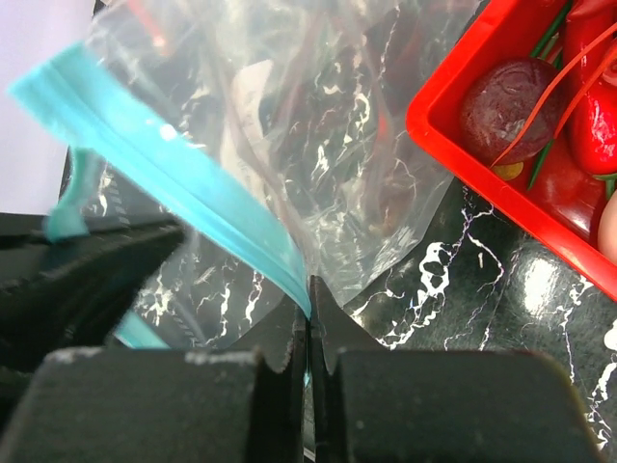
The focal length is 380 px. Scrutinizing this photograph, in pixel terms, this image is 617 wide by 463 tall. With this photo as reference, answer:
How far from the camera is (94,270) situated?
0.141 m

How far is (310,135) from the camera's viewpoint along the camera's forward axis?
357mm

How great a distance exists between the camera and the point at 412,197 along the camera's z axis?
312 millimetres

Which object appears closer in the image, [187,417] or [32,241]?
[187,417]

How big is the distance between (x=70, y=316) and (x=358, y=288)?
235mm

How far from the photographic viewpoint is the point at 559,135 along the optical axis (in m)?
0.256

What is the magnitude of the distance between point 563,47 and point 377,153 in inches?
5.71

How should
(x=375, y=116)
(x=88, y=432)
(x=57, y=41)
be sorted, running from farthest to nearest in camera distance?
(x=57, y=41)
(x=375, y=116)
(x=88, y=432)

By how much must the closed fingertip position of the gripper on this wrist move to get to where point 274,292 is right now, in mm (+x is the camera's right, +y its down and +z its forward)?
(-36, 37, 228)

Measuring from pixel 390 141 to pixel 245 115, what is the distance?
0.150m

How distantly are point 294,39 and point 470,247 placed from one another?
9.75 inches

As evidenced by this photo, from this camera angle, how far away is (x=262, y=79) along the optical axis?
0.367 metres

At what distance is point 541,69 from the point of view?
0.694 ft

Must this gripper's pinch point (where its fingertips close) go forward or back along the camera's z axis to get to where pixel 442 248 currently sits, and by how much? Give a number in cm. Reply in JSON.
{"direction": "forward", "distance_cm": 15.2}

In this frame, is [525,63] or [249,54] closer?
[525,63]

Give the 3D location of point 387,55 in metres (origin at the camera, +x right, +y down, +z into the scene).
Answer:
(0.064, -0.155, 0.322)

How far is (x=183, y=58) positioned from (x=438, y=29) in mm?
260

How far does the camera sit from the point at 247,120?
0.375 m

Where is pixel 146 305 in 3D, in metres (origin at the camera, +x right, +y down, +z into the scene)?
(-0.206, 0.086, 0.466)

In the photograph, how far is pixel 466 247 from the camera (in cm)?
29.3

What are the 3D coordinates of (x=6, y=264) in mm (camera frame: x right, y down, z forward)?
(-95, 9, 115)

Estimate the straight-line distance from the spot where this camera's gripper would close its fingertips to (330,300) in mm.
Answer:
36

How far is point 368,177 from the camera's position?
13.01 inches

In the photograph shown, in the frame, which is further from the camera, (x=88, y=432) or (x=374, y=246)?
(x=374, y=246)

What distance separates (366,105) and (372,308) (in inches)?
6.97

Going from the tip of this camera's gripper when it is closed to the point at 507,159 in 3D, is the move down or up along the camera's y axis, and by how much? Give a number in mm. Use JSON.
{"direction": "up", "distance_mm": 66}

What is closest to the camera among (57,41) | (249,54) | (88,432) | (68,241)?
(88,432)
